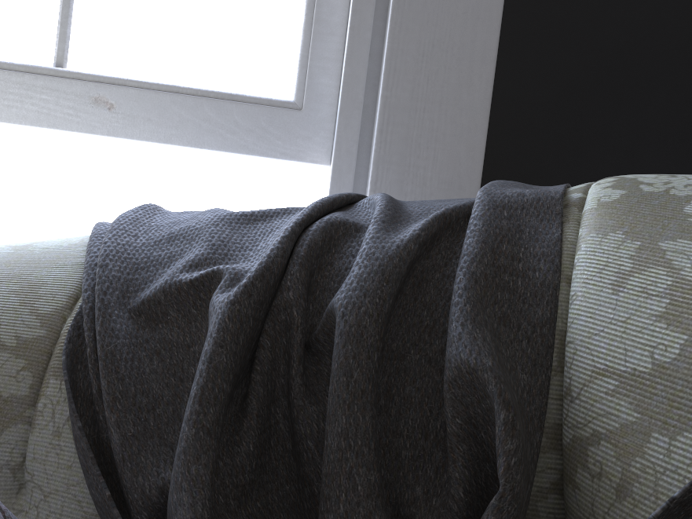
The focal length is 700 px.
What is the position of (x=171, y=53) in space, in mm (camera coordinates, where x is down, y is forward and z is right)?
(-348, 1189, -295)

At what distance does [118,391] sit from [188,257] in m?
0.14

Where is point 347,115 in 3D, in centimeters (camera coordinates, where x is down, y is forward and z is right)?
(-23, 113, 0)

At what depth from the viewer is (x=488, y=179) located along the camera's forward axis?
126 cm

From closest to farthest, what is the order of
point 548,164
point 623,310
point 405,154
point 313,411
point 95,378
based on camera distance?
point 623,310, point 313,411, point 95,378, point 405,154, point 548,164

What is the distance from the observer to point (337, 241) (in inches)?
22.8

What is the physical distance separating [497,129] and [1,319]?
0.93 m

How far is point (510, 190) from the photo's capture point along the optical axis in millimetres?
570

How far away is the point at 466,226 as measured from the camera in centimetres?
56

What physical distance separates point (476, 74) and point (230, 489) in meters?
0.84

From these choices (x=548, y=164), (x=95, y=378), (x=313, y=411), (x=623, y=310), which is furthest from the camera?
(x=548, y=164)

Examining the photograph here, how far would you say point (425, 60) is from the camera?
1.11 metres

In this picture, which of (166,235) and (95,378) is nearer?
(95,378)

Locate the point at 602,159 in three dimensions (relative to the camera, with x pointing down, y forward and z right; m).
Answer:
(-0.18, 1.27, 0.47)

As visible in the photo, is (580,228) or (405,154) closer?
(580,228)

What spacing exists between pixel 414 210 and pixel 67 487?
1.17 ft

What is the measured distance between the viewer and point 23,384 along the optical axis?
54 centimetres

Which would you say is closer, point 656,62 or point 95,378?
point 95,378

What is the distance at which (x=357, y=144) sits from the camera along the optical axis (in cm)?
113

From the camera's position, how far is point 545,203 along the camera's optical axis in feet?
1.77

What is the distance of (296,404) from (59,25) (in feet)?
3.13

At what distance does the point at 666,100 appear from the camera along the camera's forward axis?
1.28 m

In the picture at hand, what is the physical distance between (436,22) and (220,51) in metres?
0.37
